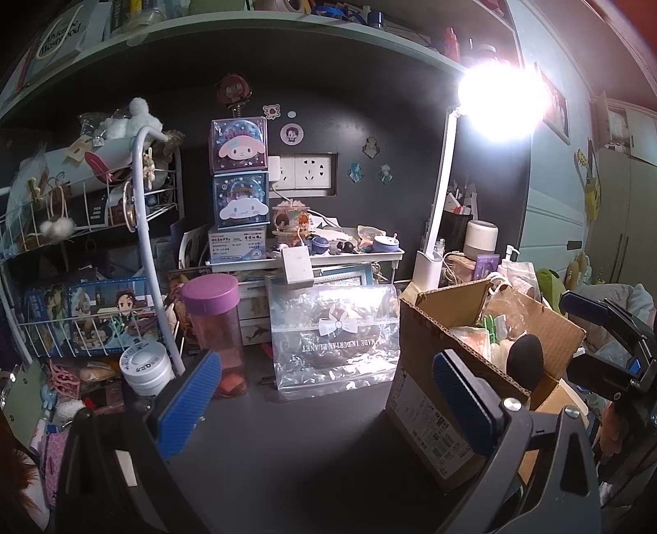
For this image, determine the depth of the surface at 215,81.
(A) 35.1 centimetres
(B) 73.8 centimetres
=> (A) 35.1 centimetres
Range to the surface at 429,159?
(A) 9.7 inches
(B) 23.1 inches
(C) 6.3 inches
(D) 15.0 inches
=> (B) 23.1 inches
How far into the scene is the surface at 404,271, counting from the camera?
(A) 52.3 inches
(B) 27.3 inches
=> (B) 27.3 inches
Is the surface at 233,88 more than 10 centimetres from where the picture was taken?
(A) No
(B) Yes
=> (B) Yes
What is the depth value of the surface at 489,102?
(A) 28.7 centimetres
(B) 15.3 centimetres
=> (A) 28.7 centimetres
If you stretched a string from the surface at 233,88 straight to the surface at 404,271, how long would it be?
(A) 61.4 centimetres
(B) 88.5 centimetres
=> (A) 61.4 centimetres
